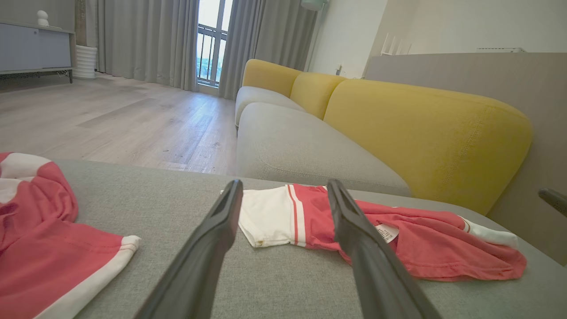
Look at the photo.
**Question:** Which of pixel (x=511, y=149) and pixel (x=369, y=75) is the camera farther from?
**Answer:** Pixel (x=369, y=75) is the farther one.

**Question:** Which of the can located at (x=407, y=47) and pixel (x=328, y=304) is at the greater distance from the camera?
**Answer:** The camera can't see the can from here.

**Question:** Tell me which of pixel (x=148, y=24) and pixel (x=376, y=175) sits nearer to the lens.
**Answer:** Pixel (x=376, y=175) is nearer.

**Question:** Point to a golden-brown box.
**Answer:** I don't see a golden-brown box.

